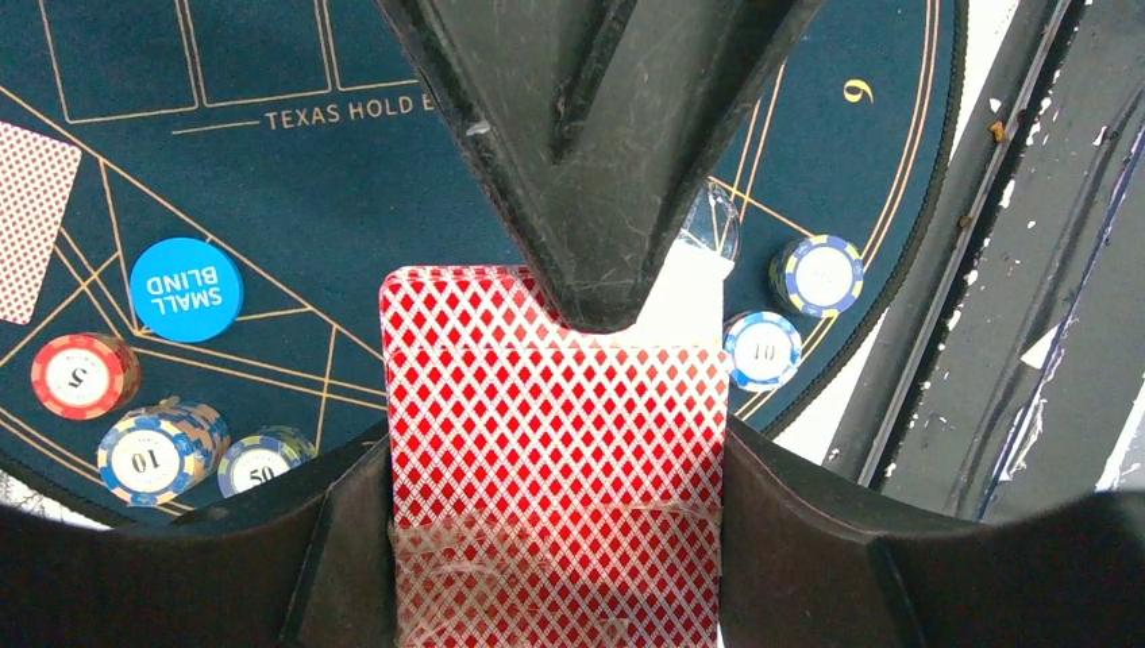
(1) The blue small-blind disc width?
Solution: around 5.3 centimeters
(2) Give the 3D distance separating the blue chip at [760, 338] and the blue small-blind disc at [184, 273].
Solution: around 28.0 centimeters
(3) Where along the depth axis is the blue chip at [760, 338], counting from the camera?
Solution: around 28.7 centimeters
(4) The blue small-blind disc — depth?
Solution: around 27.4 centimeters
